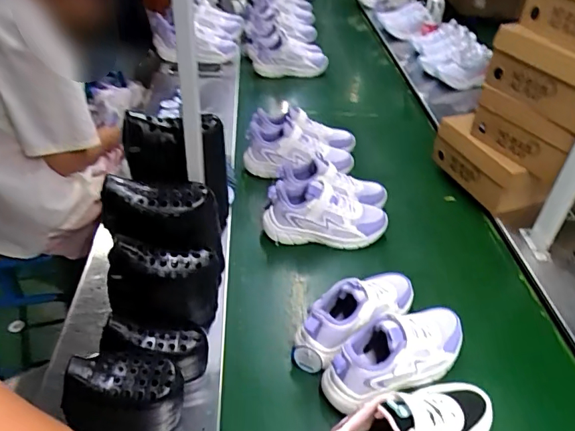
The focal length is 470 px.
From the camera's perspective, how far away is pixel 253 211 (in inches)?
38.50

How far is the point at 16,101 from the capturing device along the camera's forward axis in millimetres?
987

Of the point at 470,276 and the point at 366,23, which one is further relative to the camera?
the point at 366,23

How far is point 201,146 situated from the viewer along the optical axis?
2.614ft

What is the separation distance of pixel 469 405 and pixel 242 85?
124.4 centimetres

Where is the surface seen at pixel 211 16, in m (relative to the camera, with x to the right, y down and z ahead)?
(-0.270, -0.718, 1.712)

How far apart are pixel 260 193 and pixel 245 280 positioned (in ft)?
0.847

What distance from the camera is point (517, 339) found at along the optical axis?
0.787 m

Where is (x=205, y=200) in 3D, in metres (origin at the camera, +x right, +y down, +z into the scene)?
(-0.115, -0.021, 0.667)

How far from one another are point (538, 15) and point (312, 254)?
0.628 m

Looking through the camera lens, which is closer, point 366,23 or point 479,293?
point 479,293

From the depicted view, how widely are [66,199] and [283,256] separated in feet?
1.745

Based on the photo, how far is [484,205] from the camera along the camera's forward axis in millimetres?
982

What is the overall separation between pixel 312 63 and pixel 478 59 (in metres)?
0.534

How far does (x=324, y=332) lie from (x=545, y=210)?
51.4 cm

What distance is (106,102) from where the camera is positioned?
1.742 m

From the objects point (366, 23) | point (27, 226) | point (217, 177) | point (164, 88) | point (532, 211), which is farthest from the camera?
point (366, 23)

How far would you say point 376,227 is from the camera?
0.907m

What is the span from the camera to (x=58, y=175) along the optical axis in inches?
43.29

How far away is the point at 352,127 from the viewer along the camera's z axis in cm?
136.2

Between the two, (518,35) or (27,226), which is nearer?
(518,35)

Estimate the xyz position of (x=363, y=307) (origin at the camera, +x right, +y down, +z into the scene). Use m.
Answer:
(0.112, 0.135, 0.681)

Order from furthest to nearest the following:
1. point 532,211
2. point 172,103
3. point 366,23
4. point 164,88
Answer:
point 366,23, point 164,88, point 172,103, point 532,211
